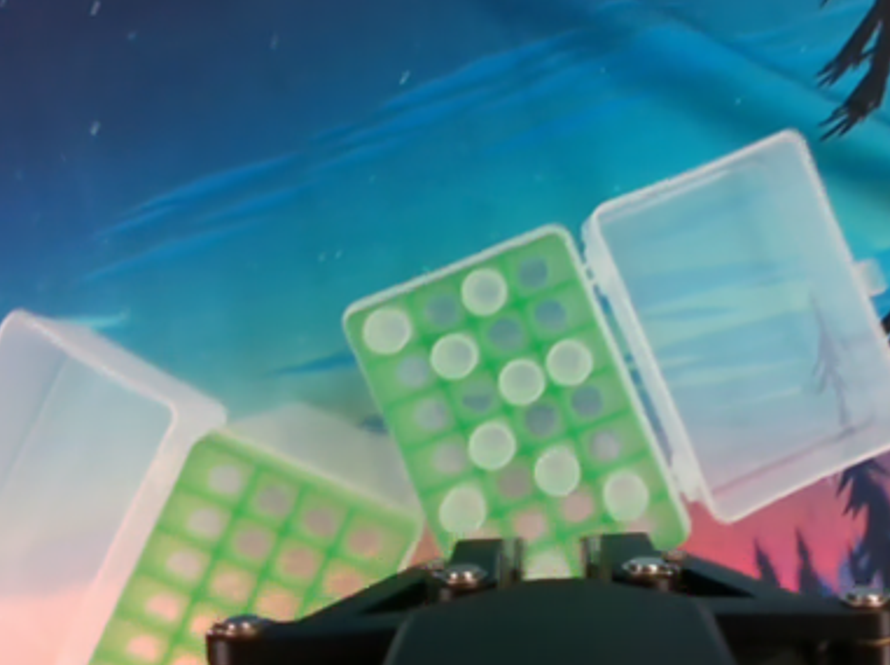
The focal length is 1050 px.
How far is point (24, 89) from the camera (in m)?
0.500
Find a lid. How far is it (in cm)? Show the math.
Pixel: (725, 271)
Opposite edges: (682, 175), (814, 481)
Size in the image = sqrt((814 - 682)**2 + (481 - 175)**2) = 333 px
Physical size ~ 16.2 cm
Depth = focal length * physical size / size in the image = 1050 * 16.2 / 333 = 51.1 cm
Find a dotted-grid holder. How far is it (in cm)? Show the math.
Pixel: (491, 365)
Opposite edges: (407, 469), (627, 378)
Size in the image = sqrt((627 - 407)**2 + (469 - 378)**2) = 238 px
Physical size ~ 8.4 cm
Depth = focal length * physical size / size in the image = 1050 * 8.4 / 238 = 37.1 cm
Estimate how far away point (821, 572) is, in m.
0.510
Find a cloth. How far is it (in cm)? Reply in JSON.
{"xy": [232, 71], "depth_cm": 50.3}
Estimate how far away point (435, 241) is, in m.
0.506
